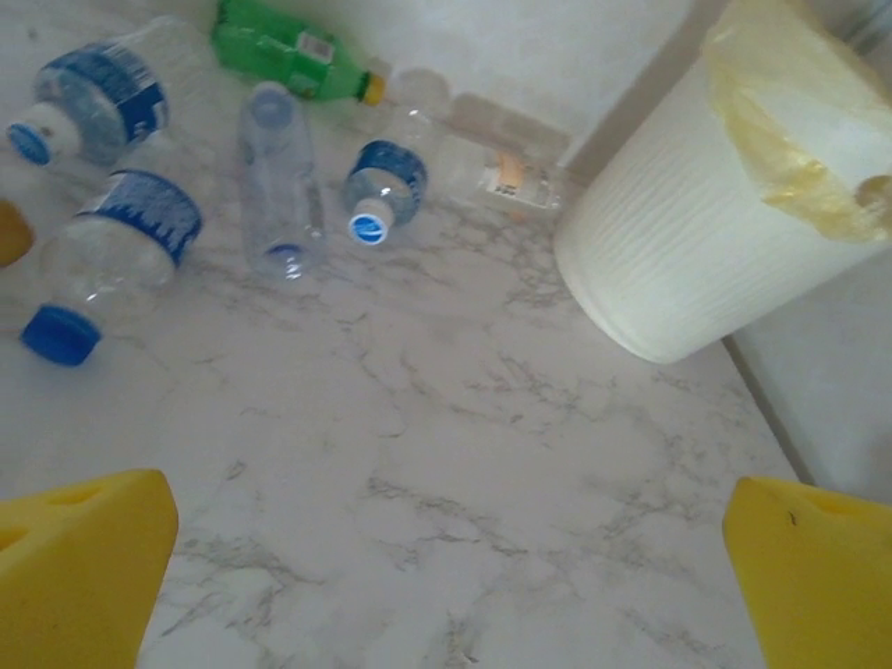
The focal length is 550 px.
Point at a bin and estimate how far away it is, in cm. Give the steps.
Pixel: (683, 237)
Edge pixels: (631, 352), (860, 60)
Apparent size = sqrt((860 - 631)**2 + (352 - 60)**2) = 371 px
Physical size ~ 31.0 cm
Depth = focal length * physical size / apparent size = 550 * 31.0 / 371 = 46.0 cm
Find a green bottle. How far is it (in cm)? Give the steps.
Pixel: (286, 45)
Edge pixels: (215, 22), (371, 85)
Apparent size = sqrt((371 - 215)**2 + (85 - 22)**2) = 168 px
Physical size ~ 14.6 cm
Depth = focal length * physical size / apparent size = 550 * 14.6 / 168 = 47.8 cm
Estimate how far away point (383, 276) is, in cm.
45.5
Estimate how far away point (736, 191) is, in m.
0.440
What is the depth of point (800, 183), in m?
0.412
